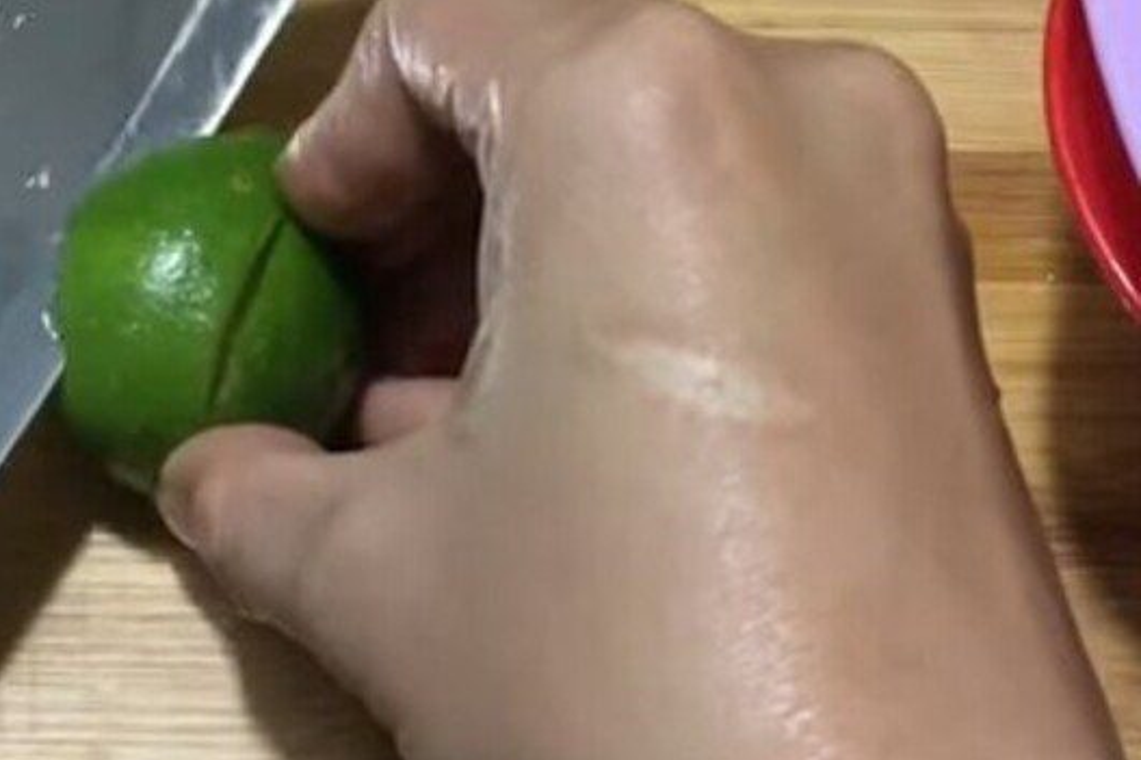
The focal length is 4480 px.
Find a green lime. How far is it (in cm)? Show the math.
Position in the image: (198, 308)
Endpoints: (150, 490), (250, 130)
Apparent size = sqrt((250 - 150)^2 + (490 - 130)^2) = 374 px
Real size ≈ 5.0 cm
Distance from the camera = focal length * real size / apparent size = 4480 * 5.0 / 374 = 59.9 cm
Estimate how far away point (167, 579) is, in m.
0.632
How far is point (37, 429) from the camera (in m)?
0.639
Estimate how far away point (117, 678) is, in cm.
62.8
